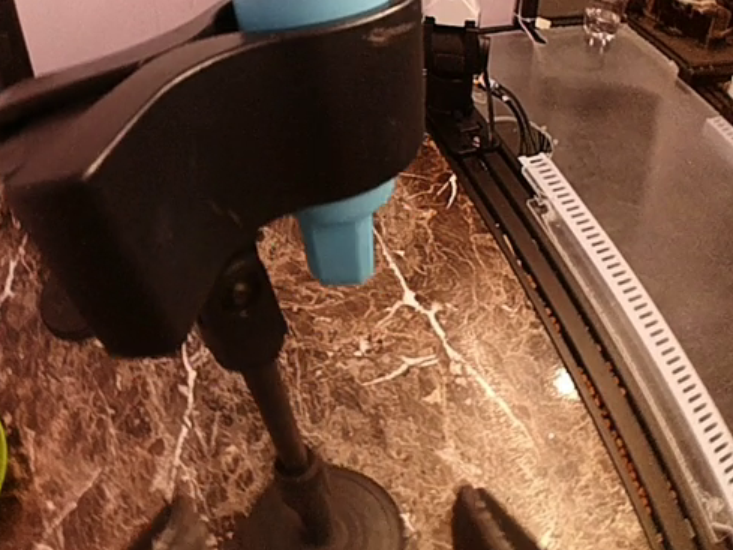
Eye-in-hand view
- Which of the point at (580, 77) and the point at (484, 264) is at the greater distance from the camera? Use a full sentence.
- Checking the point at (580, 77) against the point at (484, 264), the farther from the camera turns out to be the point at (580, 77).
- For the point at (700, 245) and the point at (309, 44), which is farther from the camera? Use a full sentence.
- Measured from the camera, the farther of the point at (700, 245) and the point at (309, 44) is the point at (700, 245).
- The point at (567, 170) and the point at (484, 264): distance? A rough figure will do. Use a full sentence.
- The distance separating the point at (567, 170) and the point at (484, 264) is roughly 19 cm.
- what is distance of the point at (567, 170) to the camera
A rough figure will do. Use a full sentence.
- The camera is separated from the point at (567, 170) by 60 cm.
